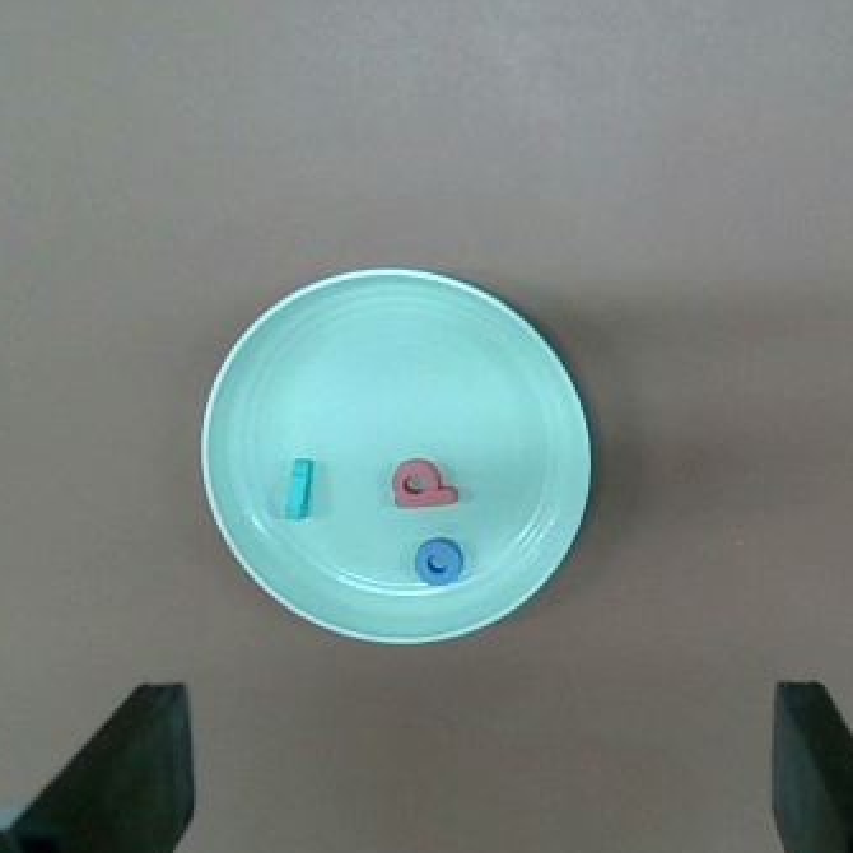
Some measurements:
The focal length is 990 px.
I can touch the green plate seen at 401,360 with my fingertips by moving 6.6 cm to the left, 1.7 cm up and 35.2 cm forward.
